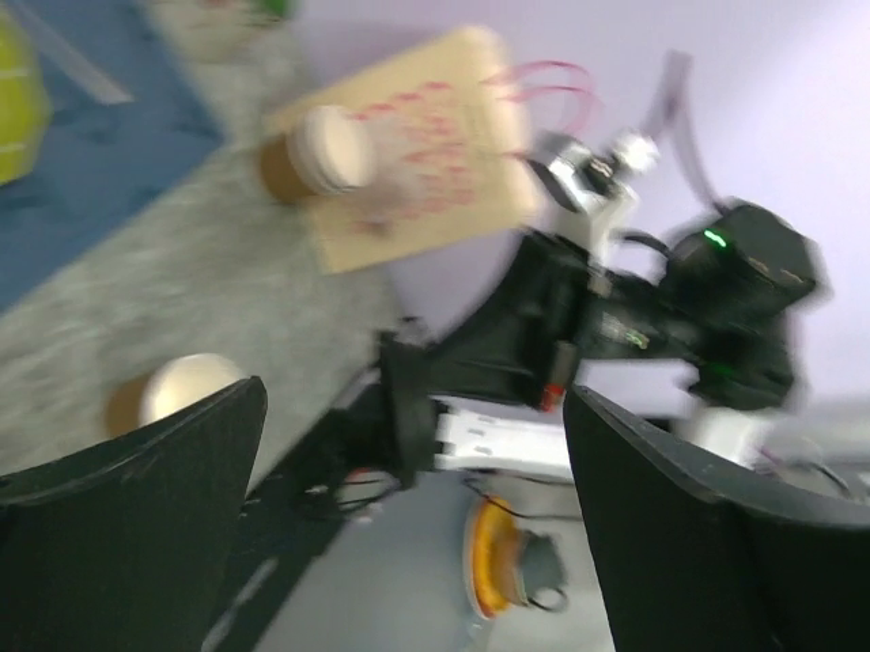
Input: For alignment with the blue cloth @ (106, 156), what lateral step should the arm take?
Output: Approximately 27.6 centimetres left.
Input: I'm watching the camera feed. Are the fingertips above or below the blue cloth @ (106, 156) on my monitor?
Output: In the photo, the fingertips are below the blue cloth @ (106, 156).
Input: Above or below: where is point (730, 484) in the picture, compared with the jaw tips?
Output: Point (730, 484) appears below the jaw tips in the picture.
